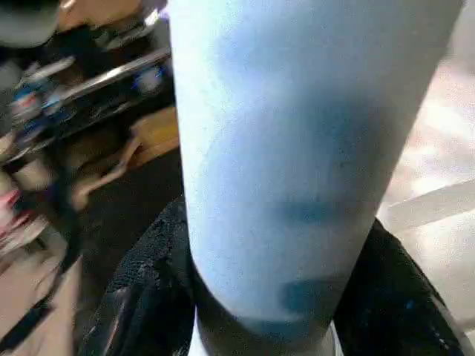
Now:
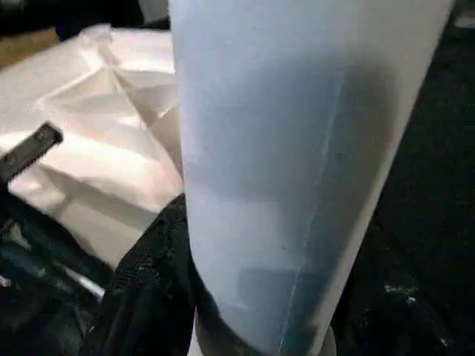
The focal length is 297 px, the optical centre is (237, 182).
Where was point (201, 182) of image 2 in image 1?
moved
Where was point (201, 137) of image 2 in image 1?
moved
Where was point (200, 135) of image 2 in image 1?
moved
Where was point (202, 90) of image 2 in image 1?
moved
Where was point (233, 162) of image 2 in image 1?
moved
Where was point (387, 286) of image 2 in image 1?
moved
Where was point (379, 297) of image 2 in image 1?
on the gripper
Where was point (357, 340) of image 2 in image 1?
on the gripper
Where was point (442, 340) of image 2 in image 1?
on the gripper
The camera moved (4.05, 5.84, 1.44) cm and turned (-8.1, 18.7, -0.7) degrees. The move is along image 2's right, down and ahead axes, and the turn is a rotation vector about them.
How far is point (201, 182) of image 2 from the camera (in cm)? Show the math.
In image 1: it moved, so can't triangulate
Depth ≈ 5.5 cm
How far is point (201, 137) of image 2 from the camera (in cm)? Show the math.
In image 1: it moved, so can't triangulate
Depth ≈ 5.0 cm
